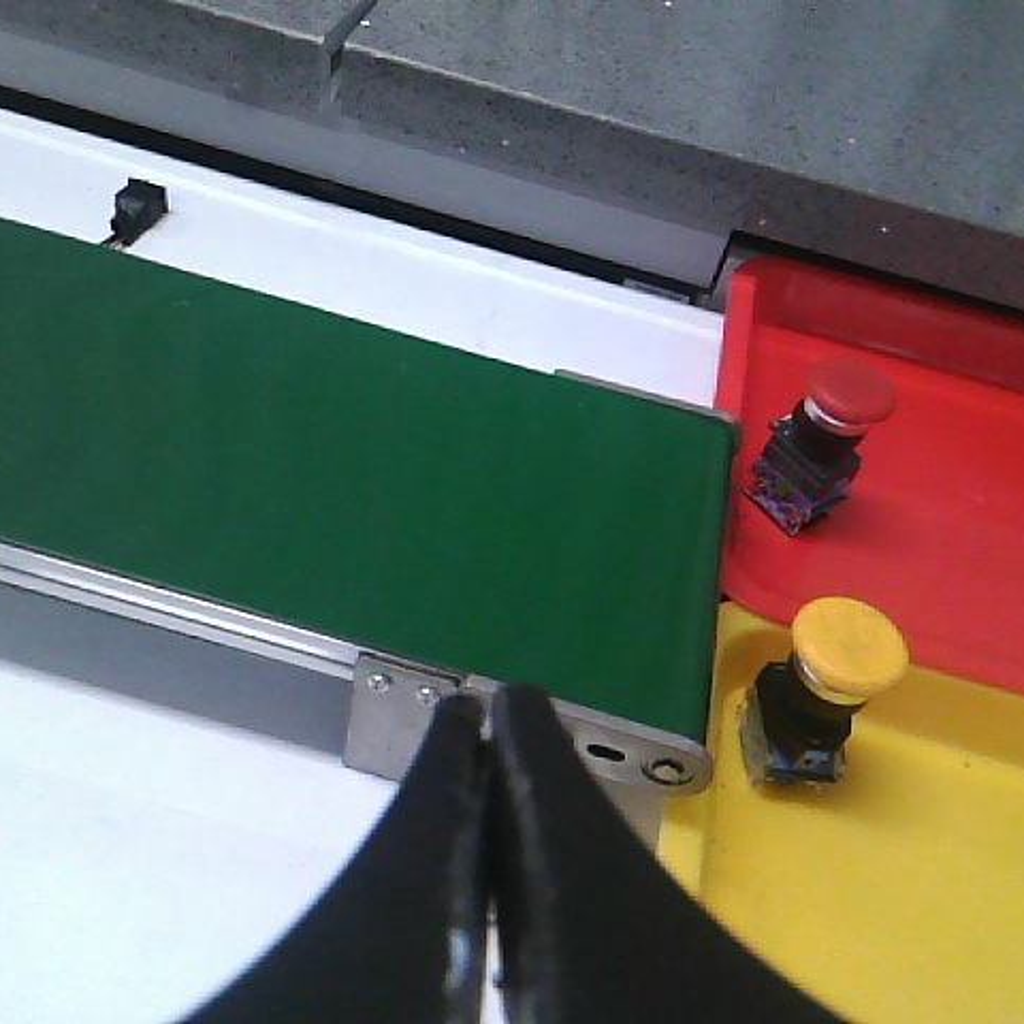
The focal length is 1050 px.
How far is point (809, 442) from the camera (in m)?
0.450
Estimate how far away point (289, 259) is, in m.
0.564
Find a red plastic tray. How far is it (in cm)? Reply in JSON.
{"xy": [1008, 528], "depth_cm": 50.2}
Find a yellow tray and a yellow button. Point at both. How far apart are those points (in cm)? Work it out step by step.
Yellow tray: at (984, 873), depth ≈ 37.8 cm
Yellow button: at (850, 649), depth ≈ 34.2 cm
Gap across the image ≈ 10.4 cm
Depth gap = 37.8 − 34.2 = 3.6 cm
Total distance = √(gap across the image² + depth gap²) = √(10.4² + 3.6²) = 11.0 cm
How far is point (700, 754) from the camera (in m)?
0.318
